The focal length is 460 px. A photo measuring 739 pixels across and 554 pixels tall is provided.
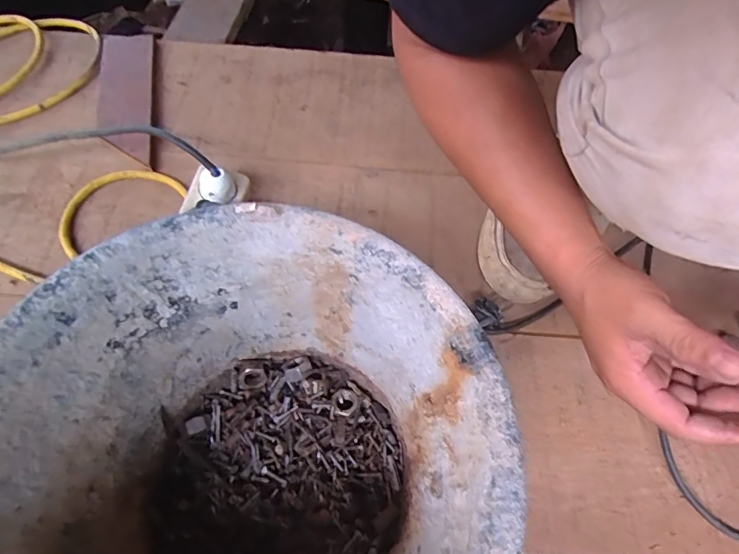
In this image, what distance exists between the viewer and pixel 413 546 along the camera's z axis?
291 mm

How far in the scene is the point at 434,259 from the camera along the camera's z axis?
504 millimetres

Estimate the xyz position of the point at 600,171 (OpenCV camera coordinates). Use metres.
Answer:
(0.113, -0.052, 0.225)

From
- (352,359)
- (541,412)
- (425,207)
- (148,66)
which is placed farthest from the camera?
(148,66)

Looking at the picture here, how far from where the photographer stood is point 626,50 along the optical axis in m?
0.19

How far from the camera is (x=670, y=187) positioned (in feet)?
0.58

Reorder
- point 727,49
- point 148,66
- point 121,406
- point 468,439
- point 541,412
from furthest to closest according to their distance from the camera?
point 148,66
point 541,412
point 121,406
point 468,439
point 727,49

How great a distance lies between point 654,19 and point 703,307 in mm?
404

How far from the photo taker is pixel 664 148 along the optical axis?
0.569 feet

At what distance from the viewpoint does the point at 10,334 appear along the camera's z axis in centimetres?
24.6

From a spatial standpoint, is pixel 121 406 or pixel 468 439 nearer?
pixel 468 439

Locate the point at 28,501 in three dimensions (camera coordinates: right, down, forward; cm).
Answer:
(-19.0, 12.5, 25.6)

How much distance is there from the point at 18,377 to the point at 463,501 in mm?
250

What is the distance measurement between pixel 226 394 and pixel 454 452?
23.0 cm

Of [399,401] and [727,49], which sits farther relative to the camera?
[399,401]

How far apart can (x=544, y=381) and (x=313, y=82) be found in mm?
459

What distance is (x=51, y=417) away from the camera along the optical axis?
0.28 metres

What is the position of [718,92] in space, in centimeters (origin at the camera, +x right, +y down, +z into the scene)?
(11.7, -6.2, 15.4)

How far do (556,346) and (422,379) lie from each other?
21.2cm

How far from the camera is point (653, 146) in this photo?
17.8cm

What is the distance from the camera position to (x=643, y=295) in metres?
0.27

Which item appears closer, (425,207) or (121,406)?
(121,406)

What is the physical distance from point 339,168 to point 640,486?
442 mm
